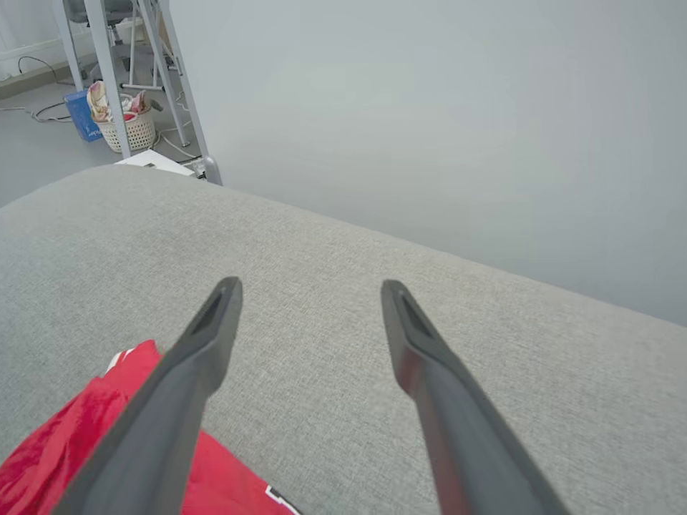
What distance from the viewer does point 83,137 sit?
5.156 ft

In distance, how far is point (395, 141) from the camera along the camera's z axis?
53.6cm

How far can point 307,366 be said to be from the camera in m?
0.26

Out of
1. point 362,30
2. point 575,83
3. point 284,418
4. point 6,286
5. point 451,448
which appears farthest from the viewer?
point 362,30

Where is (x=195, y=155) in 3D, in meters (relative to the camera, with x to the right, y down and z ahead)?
(-0.619, -0.426, 1.401)

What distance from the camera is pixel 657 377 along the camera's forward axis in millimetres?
273

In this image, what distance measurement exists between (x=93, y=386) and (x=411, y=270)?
278 mm

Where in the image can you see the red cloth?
(78, 444)

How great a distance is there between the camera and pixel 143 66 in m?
2.31

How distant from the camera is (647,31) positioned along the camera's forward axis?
0.34 m

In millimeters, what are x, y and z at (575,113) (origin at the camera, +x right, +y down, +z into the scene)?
(252, -157, 408)

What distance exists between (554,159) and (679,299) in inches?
9.17

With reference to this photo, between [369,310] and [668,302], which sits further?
[668,302]

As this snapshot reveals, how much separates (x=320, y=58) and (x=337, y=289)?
0.38 metres

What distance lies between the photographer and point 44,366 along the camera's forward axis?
254mm

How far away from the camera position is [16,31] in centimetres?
190.3

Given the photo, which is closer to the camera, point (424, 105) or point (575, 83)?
point (575, 83)

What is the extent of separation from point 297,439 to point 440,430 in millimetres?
179
